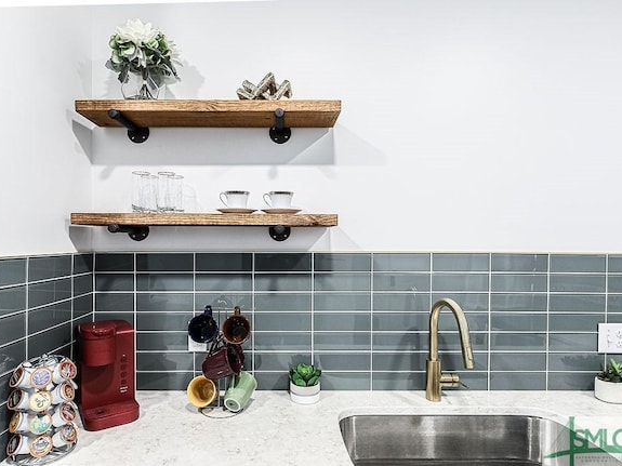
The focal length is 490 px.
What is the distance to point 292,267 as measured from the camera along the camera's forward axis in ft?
5.39

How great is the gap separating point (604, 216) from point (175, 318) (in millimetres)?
1490

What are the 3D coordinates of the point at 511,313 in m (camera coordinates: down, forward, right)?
(0.27, 1.65, 0.68)

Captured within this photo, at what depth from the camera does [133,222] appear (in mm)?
1414

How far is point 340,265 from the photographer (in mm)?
1644

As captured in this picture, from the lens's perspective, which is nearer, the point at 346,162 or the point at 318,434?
the point at 318,434

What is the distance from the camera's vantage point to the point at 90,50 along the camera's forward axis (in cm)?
164

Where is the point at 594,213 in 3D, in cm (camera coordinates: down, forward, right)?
(-7, 165, 96)

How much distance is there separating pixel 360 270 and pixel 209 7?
1021 mm

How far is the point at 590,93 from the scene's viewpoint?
1644 millimetres

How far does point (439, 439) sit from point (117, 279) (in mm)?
1161

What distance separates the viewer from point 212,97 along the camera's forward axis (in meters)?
1.65

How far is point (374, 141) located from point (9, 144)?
106 cm

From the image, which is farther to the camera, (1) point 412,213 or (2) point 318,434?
(1) point 412,213

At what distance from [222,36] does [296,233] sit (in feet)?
2.33

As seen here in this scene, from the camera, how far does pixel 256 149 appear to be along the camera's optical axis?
1652 mm

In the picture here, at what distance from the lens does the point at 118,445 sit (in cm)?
126

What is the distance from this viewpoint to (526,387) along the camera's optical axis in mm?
1650

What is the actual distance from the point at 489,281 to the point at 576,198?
41cm

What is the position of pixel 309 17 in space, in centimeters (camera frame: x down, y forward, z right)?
(-73, 165, 0)

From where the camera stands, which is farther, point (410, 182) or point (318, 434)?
point (410, 182)
